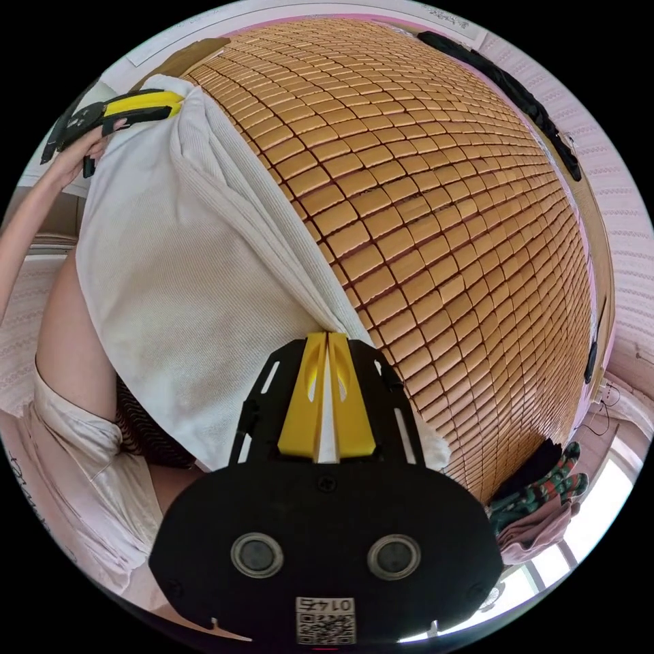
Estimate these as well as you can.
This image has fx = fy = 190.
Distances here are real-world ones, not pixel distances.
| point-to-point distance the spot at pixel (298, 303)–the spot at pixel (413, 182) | 18 cm |
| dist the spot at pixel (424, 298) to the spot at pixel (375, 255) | 7 cm |
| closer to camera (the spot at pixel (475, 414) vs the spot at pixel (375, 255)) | the spot at pixel (375, 255) |
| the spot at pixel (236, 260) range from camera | 13 cm |
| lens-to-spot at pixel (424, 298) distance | 17 cm |
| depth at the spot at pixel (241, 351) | 15 cm |
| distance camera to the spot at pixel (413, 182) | 15 cm |
